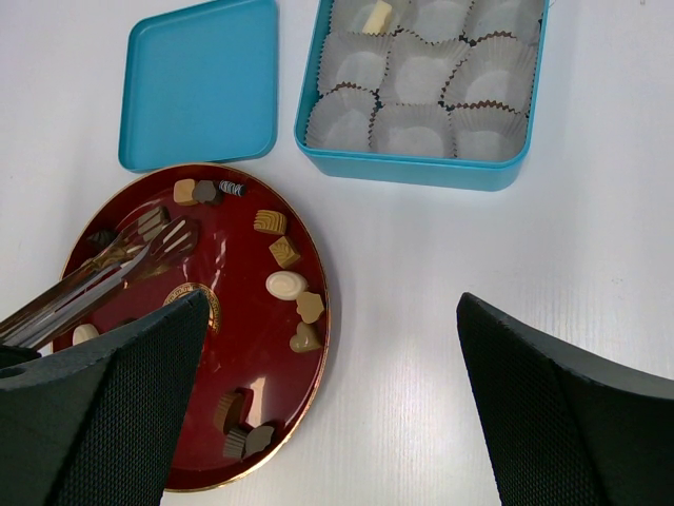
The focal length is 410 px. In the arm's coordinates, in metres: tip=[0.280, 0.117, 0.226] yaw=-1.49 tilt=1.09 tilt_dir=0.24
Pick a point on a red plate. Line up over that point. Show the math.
Red plate: at (249, 357)
Spot straight below the gripper: (409, 321)
Gap right in the picture ≈ -0.148 m
Gap up in the picture ≈ -0.032 m
Picture right, in the arm's axes = (cos(yaw), sin(yaw)) = (cos(-1.49), sin(-1.49)) = (0.081, -0.997)
Picture up, in the arm's axes = (-sin(yaw), cos(yaw)) = (0.997, 0.081)
Move = gap right · picture right + gap up · picture up = -0.148 · (0.081, -0.997) + (-0.032) · (0.997, 0.081) = (-0.044, 0.145) m
New position = tip + move = (0.280, 0.117) + (-0.044, 0.145) = (0.236, 0.262) m
Distance to move = √((-0.044)² + 0.145²) = 0.152 m
Lined up to begin with (within 0.02 m)? 0.152 ≥ 0.02, so no
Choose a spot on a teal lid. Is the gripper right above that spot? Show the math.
Teal lid: at (202, 62)
Spot straight below the gripper: (409, 321)
Gap right in the picture ≈ -0.217 m
Gap up in the picture ≈ 0.282 m
Picture right, in the arm's axes = (cos(yaw), sin(yaw)) = (cos(-1.49), sin(-1.49)) = (0.081, -0.997)
Picture up, in the arm's axes = (-sin(yaw), cos(yaw)) = (0.997, 0.081)
Move = gap right · picture right + gap up · picture up = -0.217 · (0.081, -0.997) + 0.282 · (0.997, 0.081) = (0.264, 0.239) m
New position = tip + move = (0.280, 0.117) + (0.264, 0.239) = (0.544, 0.356) m
Distance to move = √(0.264² + 0.239²) = 0.356 m
Lined up (within 0.02 m)? 0.356 ≥ 0.02, so no
